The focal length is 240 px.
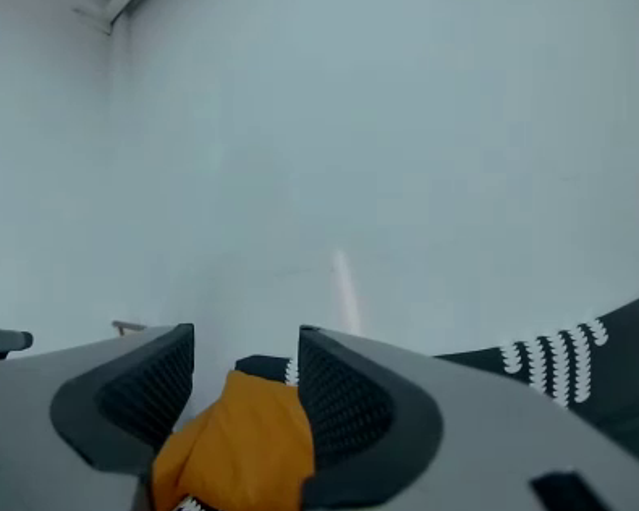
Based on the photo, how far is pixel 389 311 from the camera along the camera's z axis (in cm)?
71.7

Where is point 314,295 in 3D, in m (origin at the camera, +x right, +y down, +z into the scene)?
(-0.013, 0.121, 0.770)

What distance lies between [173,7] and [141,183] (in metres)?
1.04

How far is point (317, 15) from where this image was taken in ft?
1.99

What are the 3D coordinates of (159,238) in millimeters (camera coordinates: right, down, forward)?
(-702, -53, 930)

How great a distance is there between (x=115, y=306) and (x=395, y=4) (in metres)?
1.68

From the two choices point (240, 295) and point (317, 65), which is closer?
point (317, 65)

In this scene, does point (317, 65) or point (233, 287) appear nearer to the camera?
point (317, 65)

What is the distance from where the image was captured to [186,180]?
2.771 feet

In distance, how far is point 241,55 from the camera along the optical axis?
699mm

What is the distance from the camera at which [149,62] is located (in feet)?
2.69

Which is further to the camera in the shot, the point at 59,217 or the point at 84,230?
the point at 84,230

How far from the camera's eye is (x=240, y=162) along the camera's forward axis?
772mm

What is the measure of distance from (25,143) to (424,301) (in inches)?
64.28

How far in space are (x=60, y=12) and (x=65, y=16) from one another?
0.157ft

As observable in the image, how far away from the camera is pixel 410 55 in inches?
22.70

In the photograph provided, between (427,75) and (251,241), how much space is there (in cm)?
74.6

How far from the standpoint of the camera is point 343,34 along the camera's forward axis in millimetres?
605

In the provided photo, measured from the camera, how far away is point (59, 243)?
67.2 cm

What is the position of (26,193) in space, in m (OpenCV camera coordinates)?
(-1.178, -0.194, 0.518)

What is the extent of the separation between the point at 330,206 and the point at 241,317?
0.50 m
